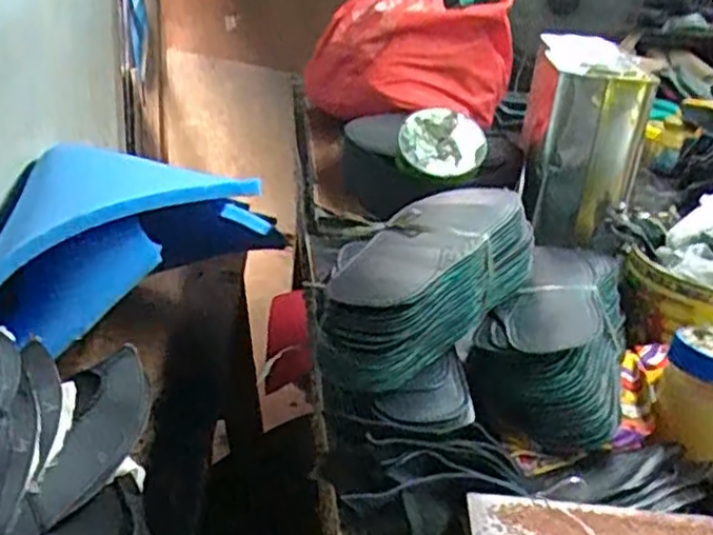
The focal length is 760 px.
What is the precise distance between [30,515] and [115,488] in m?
0.089

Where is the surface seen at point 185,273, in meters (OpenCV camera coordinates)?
(-0.293, 0.010, 1.299)

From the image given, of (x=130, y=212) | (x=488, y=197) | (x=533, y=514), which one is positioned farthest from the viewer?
(x=130, y=212)

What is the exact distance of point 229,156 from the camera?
276.4cm

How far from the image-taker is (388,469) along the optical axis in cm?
48.6

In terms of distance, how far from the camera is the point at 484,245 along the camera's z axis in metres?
0.597

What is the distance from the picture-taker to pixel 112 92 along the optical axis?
1.751 meters

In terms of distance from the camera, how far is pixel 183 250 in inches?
40.29

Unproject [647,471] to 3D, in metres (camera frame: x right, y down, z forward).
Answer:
(0.205, 0.144, 0.540)

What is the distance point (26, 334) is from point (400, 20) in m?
0.730

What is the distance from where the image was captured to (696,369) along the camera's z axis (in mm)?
563

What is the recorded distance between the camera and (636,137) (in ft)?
2.891

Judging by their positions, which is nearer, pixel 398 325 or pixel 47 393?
pixel 398 325

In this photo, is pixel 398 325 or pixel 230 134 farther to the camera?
pixel 230 134

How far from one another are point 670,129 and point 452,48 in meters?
0.419

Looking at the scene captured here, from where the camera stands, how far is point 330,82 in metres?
1.312

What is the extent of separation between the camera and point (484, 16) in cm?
121.0

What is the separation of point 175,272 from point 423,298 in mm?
848

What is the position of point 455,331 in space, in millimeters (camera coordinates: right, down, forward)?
(76, 49, 586)

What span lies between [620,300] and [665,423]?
156 millimetres

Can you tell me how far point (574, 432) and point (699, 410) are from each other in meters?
0.093

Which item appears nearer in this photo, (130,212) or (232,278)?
(130,212)

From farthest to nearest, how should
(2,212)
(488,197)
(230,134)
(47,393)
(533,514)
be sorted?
(230,134), (2,212), (47,393), (488,197), (533,514)
